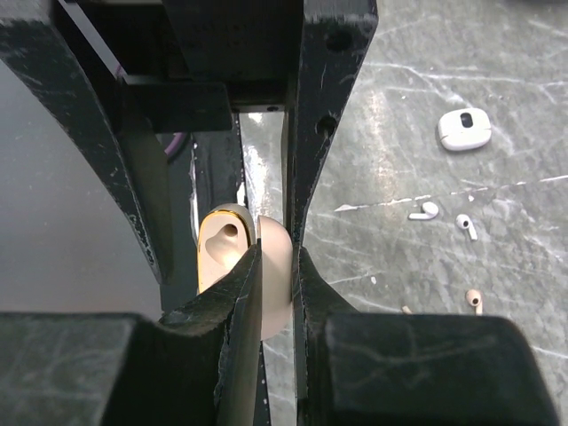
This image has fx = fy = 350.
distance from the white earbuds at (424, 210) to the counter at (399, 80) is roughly 0.164 m
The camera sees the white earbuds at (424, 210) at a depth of 0.386 m.
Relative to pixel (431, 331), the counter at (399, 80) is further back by 0.391 m.
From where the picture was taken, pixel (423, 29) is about 0.430 m away.
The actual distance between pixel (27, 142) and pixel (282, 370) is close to 0.466 m.
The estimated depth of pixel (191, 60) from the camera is 0.125 m.
